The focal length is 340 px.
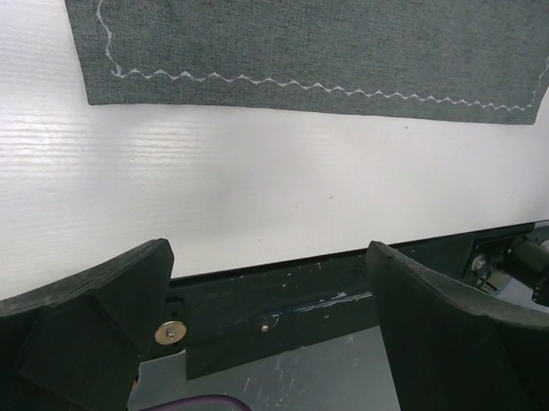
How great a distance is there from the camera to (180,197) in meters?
0.275

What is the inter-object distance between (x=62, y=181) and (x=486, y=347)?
0.856 feet

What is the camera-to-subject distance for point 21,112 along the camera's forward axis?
0.208 metres

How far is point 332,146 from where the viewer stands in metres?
0.312

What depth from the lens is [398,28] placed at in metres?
0.284

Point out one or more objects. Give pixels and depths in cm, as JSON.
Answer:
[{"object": "dark grey placemat", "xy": [343, 51], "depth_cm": 27.5}]

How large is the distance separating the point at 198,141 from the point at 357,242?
21.6 cm

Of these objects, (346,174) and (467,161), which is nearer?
(346,174)

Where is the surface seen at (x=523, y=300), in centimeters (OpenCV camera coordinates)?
(47.8, 17.8, 64.6)

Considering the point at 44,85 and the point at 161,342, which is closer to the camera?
the point at 44,85

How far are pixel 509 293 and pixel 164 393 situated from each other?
1.966 ft

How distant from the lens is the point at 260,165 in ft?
0.956

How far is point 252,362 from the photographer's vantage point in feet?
1.326

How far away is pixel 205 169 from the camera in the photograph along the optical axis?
0.273 metres

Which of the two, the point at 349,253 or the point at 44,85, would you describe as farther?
the point at 349,253

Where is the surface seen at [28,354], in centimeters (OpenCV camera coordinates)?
(-5.1, 3.0, 6.8)

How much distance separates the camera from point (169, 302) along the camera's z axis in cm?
31.4

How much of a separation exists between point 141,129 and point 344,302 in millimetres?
311
